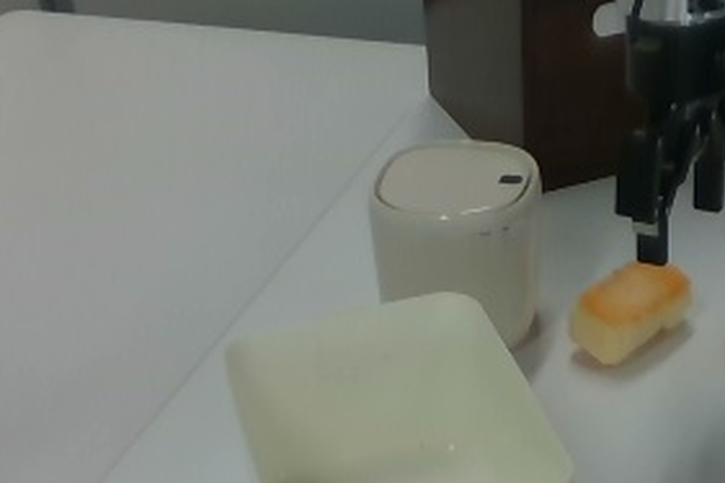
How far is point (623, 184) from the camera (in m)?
1.038
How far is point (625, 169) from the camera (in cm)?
103.3
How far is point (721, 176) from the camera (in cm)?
112.9
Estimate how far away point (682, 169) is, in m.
1.050
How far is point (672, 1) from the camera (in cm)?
98.6
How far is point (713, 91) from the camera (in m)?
1.025
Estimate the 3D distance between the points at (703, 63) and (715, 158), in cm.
12.5
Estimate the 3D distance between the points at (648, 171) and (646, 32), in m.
0.089
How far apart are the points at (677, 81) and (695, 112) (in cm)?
4.5
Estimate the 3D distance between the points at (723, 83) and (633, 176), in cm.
8.4
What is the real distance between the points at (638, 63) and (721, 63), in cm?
5.3
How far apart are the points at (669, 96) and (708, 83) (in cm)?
2.6
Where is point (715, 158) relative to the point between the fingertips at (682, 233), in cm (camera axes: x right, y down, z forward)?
2.5, -5.4, 0.6
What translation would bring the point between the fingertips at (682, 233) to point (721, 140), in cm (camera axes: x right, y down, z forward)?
2.3, -6.2, -2.6
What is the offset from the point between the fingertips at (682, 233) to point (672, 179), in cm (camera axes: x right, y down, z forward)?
-1.8, -2.9, -6.8
